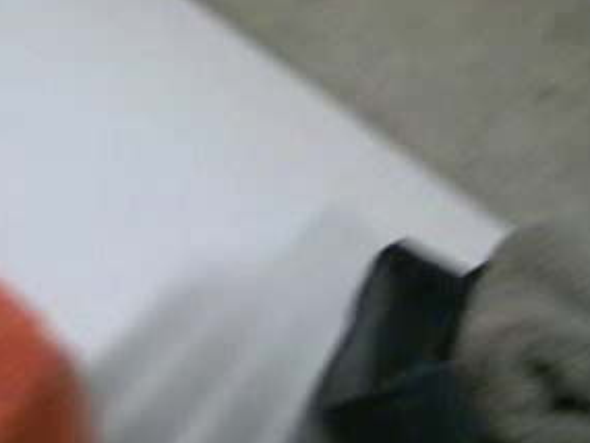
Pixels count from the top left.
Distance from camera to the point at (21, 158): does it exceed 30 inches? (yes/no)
No
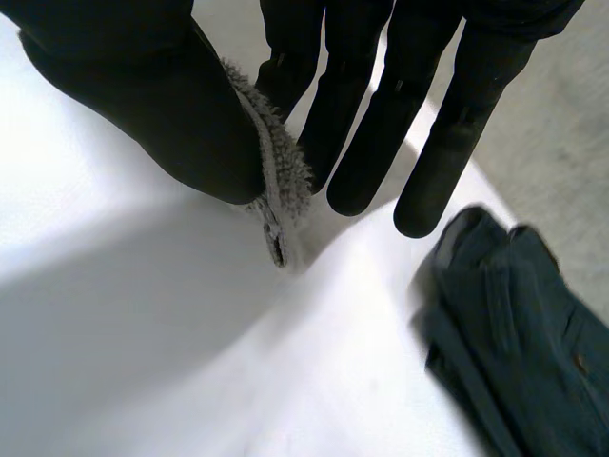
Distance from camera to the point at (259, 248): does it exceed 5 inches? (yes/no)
Yes
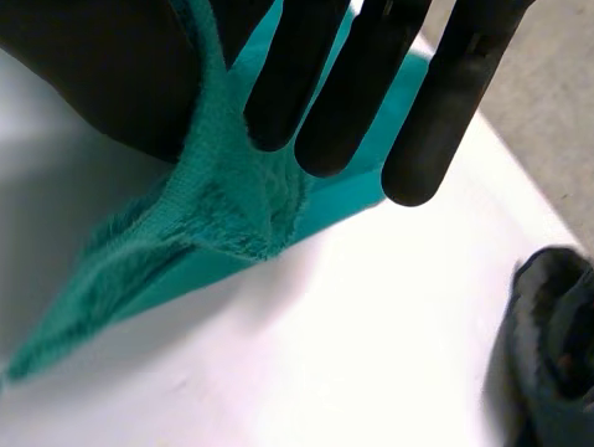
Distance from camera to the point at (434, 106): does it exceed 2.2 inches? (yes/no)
Yes
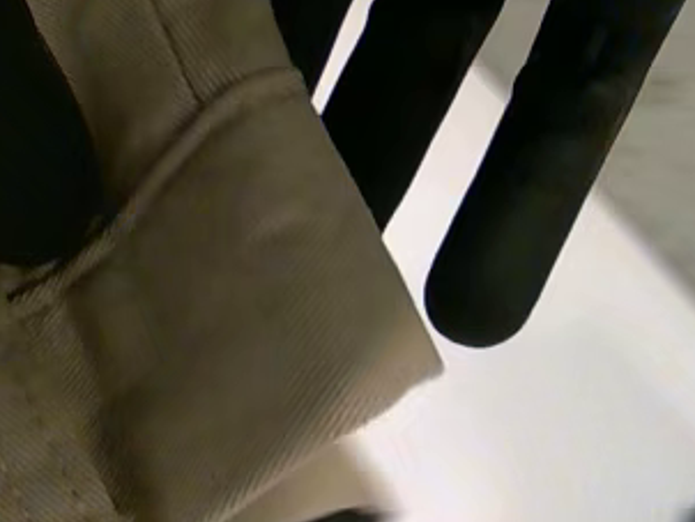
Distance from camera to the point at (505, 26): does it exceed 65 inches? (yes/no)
No
